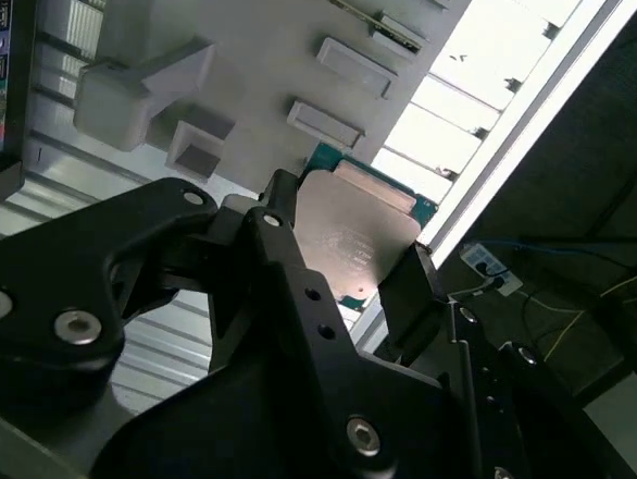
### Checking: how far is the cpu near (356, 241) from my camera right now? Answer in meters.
0.144 meters

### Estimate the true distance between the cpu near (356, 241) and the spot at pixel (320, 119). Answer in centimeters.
19.3 centimeters

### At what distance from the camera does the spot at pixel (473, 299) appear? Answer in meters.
1.442 meters

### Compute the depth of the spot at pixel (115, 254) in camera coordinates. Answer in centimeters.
7.6 centimeters

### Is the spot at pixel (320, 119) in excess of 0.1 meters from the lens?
yes

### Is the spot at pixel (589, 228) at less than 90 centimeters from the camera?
no

